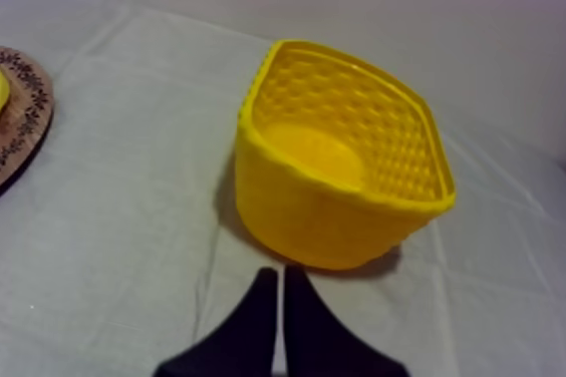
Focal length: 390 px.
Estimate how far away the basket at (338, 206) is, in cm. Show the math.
True size ≈ 15.9 cm
Opposite edges: (238, 119), (442, 214)
Size in pixels = sqrt((442 - 238)^2 + (214 - 119)^2) = 225 px
Distance = focal length * true size / size in pixels = 390 * 15.9 / 225 = 27.6 cm
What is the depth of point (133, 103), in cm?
40.1
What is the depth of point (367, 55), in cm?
61.8
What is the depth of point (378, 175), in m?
0.42
